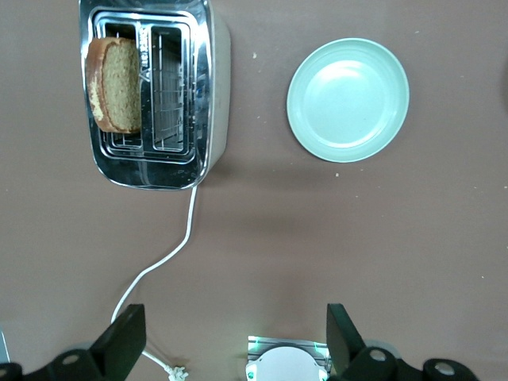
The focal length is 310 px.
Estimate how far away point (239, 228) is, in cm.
61.0
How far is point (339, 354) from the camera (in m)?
0.126
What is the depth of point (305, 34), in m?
0.499
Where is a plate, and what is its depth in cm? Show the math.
Position in the image: (348, 94)
Edge pixels: (348, 38), (348, 161)
Size in pixels = 161 - 38 = 123 px
Real size ≈ 19.8 cm
Depth = focal length × real size / size in pixels = 310 × 19.8 / 123 = 49.9 cm
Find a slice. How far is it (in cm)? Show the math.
Position in the image: (112, 59)
Edge pixels: (110, 37), (115, 131)
Size in pixels = √((115 - 110)² + (131 - 37)²) = 94 px
Real size ≈ 9.9 cm
Depth = focal length × real size / size in pixels = 310 × 9.9 / 94 = 32.6 cm
